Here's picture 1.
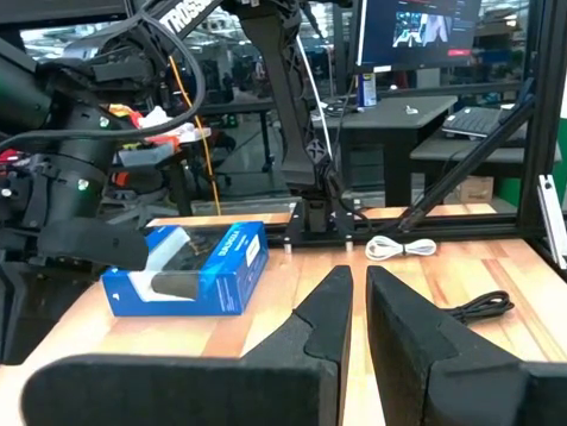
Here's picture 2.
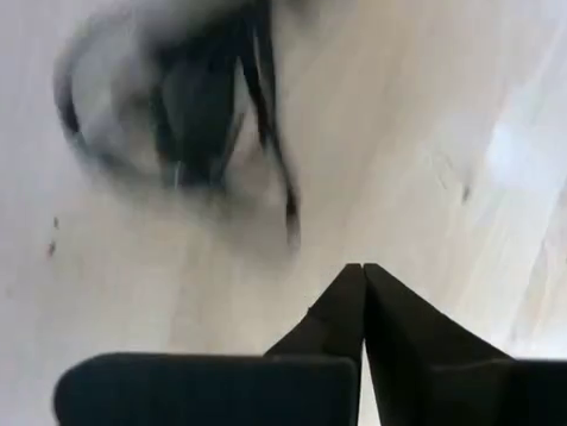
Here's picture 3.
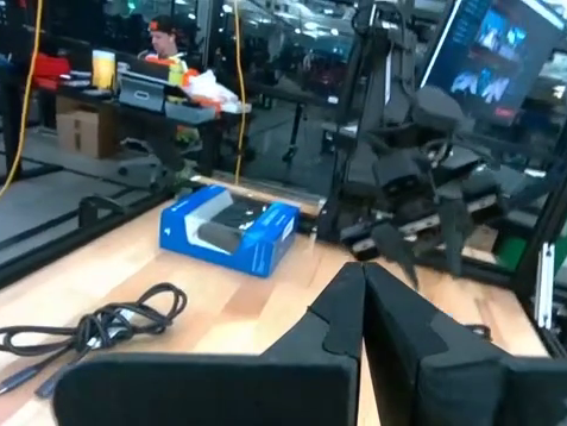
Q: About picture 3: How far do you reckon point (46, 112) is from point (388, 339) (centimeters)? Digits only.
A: 449.2
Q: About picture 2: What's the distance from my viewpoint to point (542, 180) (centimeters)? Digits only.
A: 14.7
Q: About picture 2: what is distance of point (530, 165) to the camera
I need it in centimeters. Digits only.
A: 14.4
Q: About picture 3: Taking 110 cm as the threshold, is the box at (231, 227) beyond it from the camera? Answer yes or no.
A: no
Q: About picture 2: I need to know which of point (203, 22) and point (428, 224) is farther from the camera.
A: point (428, 224)
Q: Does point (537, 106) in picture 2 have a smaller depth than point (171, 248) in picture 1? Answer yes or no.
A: yes
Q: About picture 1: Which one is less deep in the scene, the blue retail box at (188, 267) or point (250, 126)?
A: blue retail box at (188, 267)
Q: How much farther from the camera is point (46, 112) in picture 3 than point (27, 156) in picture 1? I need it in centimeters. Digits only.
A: 354.6
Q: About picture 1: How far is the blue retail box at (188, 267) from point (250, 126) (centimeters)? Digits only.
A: 315.2
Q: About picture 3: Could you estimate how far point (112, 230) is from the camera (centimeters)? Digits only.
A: 66.4
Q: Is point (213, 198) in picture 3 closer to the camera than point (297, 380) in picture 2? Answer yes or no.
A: no
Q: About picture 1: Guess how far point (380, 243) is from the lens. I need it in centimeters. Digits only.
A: 63.6
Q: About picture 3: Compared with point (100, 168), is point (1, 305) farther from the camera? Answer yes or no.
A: no
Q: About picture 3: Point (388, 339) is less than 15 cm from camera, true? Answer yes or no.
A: yes
